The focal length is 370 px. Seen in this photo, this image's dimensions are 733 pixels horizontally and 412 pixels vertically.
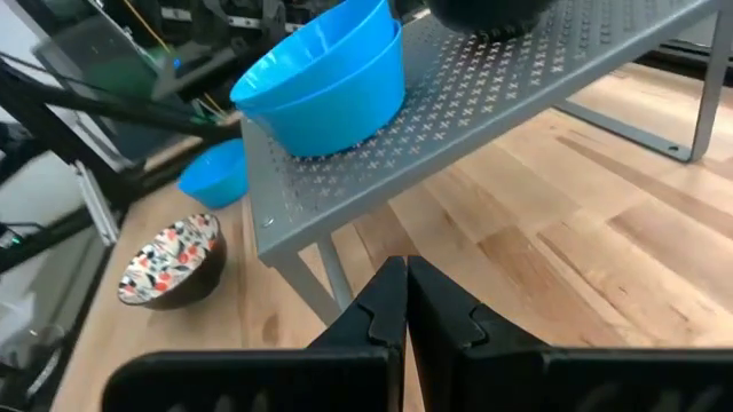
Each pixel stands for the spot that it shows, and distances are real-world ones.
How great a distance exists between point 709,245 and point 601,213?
0.223 feet

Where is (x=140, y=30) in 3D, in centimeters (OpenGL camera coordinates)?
(-169.2, 130.5, -270.1)

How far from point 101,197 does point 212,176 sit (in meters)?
0.209

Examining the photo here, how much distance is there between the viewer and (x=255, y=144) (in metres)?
0.307

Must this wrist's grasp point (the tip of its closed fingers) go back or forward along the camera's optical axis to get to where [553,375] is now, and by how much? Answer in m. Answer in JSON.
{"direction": "back", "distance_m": 0.074}

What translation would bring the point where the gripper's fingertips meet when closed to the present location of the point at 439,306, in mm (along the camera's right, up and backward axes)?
(3, -1, 37)

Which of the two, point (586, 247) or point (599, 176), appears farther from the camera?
point (599, 176)

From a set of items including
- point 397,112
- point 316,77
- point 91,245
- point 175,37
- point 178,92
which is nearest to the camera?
point 316,77

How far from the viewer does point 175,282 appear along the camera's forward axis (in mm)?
428

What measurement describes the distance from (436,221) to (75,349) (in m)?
0.450

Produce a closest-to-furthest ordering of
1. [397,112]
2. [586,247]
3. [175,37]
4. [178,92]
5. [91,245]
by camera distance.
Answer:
[397,112] < [586,247] < [175,37] < [91,245] < [178,92]

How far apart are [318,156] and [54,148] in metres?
0.595

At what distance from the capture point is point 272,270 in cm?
40.3

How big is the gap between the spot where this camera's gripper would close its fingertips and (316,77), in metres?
0.132

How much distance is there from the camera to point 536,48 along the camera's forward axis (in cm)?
24.4

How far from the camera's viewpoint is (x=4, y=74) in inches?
20.80

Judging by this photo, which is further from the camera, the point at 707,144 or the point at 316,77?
the point at 707,144

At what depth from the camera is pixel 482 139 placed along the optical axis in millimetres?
209

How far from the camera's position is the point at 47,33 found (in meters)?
2.468

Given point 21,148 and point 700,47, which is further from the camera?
point 21,148

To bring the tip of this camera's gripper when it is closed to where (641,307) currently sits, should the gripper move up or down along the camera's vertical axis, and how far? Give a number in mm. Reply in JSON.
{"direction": "down", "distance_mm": 45}

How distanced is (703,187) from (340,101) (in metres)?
0.279

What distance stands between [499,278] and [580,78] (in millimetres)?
153

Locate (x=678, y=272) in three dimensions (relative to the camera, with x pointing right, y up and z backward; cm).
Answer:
(20.2, -4.3, -24.2)

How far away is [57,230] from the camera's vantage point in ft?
2.226

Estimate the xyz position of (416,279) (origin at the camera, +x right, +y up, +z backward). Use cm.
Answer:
(1.0, -1.6, -8.5)

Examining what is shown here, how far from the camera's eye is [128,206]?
68.6 cm
